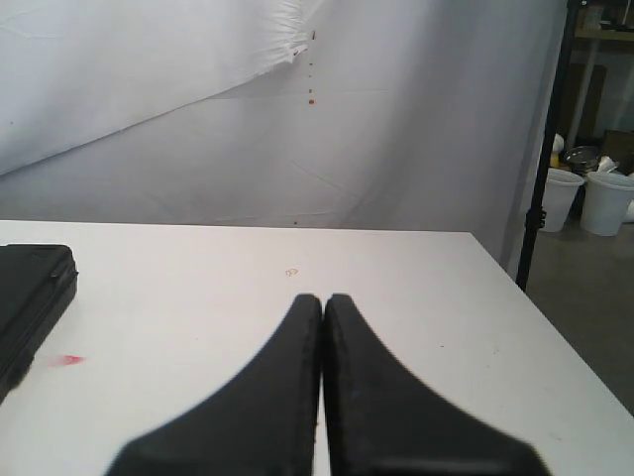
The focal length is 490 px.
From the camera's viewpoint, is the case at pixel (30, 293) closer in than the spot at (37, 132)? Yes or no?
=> yes
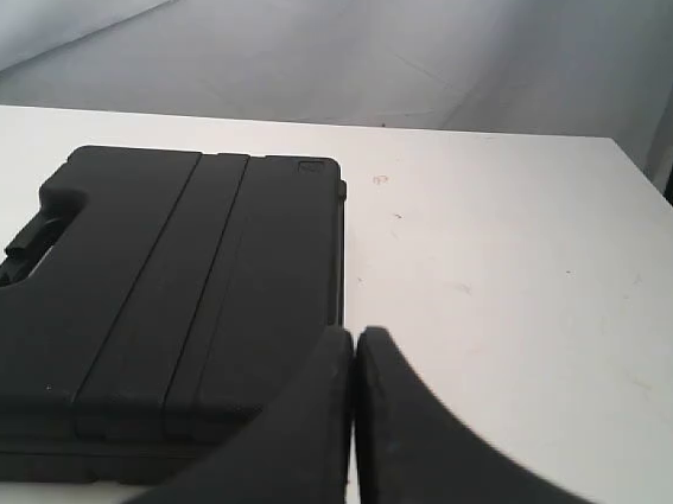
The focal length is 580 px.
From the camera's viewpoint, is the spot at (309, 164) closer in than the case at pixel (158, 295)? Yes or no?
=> no
